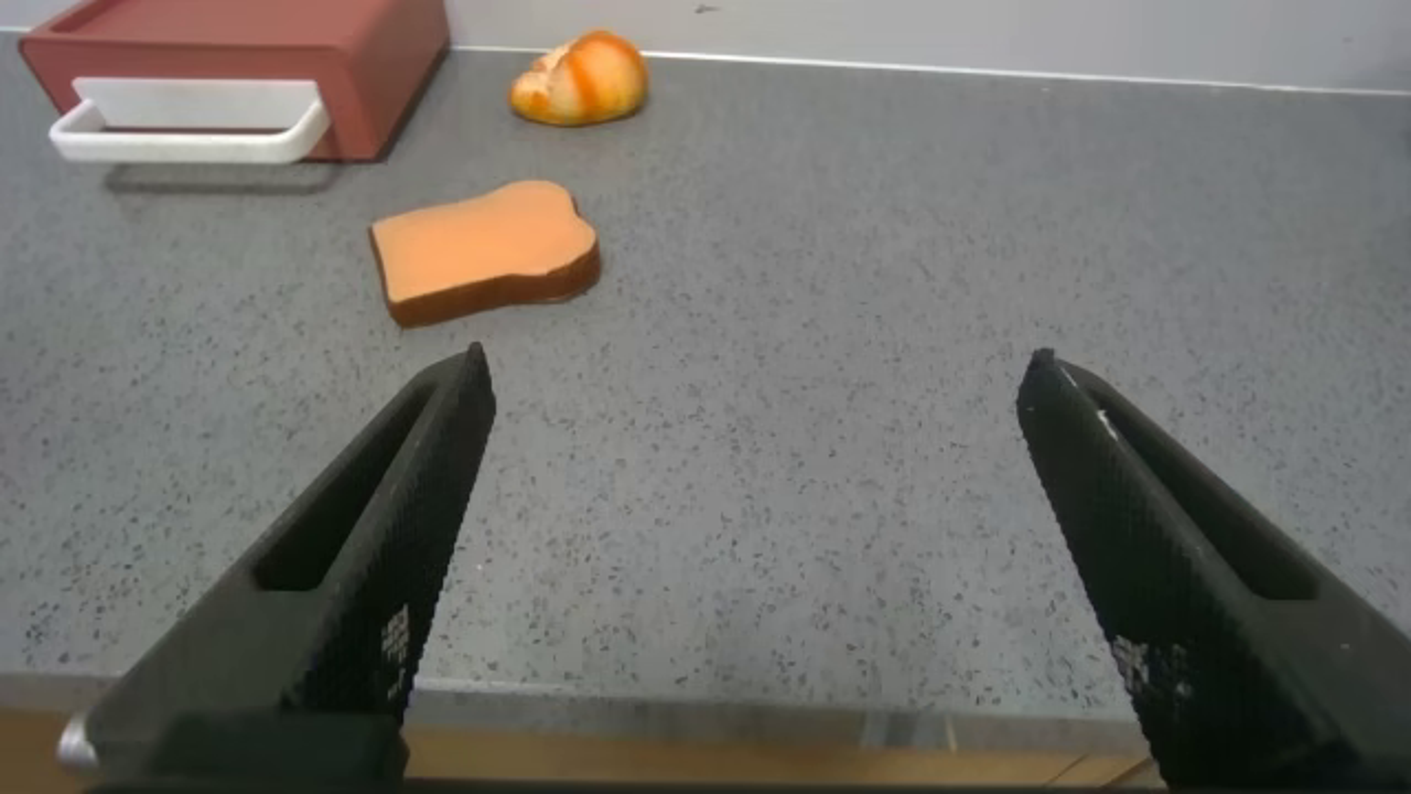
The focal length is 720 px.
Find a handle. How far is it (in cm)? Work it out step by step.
Location: (128, 102)
Endpoints: (58, 120), (327, 120)
Size in pixels = 327 - 58 = 269 px
Actual size ≈ 15.7 cm
Distance from the camera = focal length * actual size / size in pixels = 720 * 15.7 / 269 = 42.0 cm
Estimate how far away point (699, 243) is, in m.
0.437
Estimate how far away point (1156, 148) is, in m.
0.542
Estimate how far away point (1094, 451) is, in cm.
10.0
